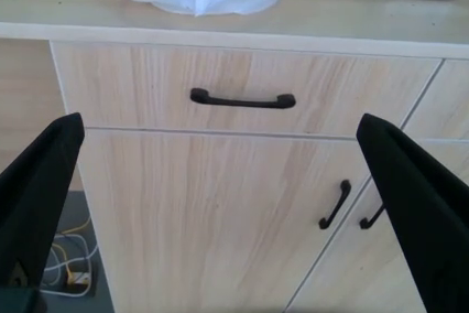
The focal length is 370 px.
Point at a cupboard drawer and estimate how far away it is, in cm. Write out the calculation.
Location: (129, 83)
Edge pixels: (61, 83), (417, 98)
Apparent size = sqrt((417 - 61)**2 + (98 - 83)**2) = 356 px
Real size ~ 44.5 cm
Depth = focal length * real size / apparent size = 370 * 44.5 / 356 = 46.2 cm
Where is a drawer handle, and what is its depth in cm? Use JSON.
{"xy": [200, 97], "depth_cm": 44.5}
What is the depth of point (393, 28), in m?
0.43
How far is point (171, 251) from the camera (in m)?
0.73
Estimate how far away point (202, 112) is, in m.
0.48
